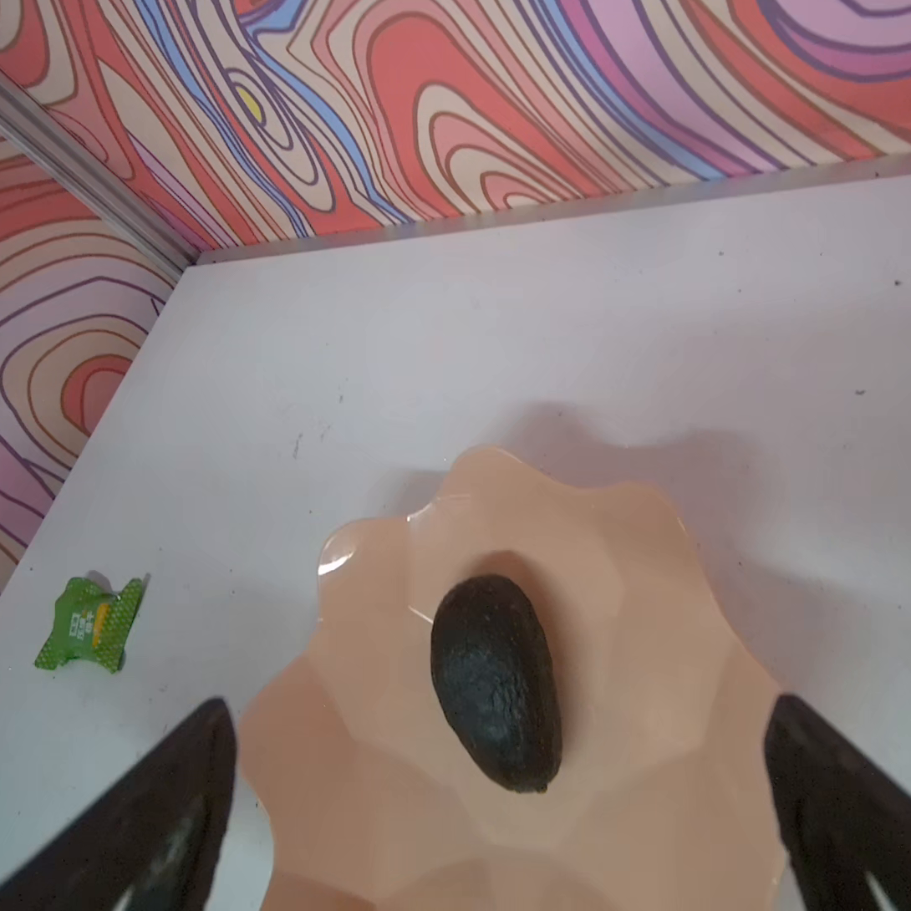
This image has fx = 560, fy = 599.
Q1. Would lifting the fruit bowl at x=648, y=829 straight up in the picture leave it on the left side of the image?
A1. no

Q2. Placing a thin print of this photo face up on a lightbox and looking down, which side would the fruit bowl at x=648, y=829 appear on: right or left?
A2. right

